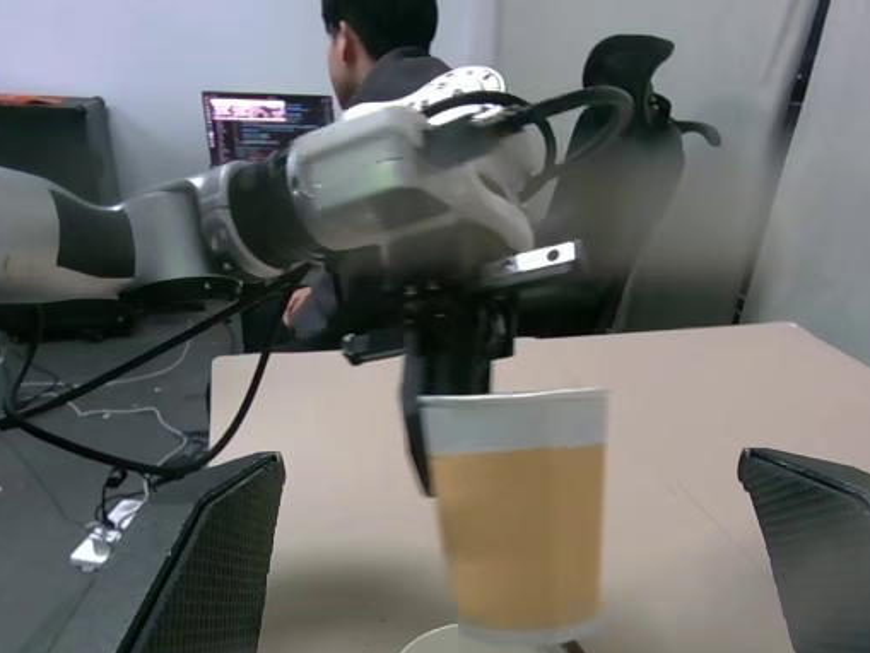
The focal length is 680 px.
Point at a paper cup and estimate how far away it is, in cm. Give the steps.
Position in the image: (517, 460)
Endpoints: (440, 522), (602, 515)
Span in pixels = √((602 − 440)² + (522 − 515)²) = 162 px
Real span ≈ 6.3 cm
Distance from the camera = focal length × real span / span in pixels = 680 × 6.3 / 162 = 26.4 cm
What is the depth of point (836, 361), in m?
0.899
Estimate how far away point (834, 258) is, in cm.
110.6
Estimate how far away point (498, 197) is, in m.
0.285
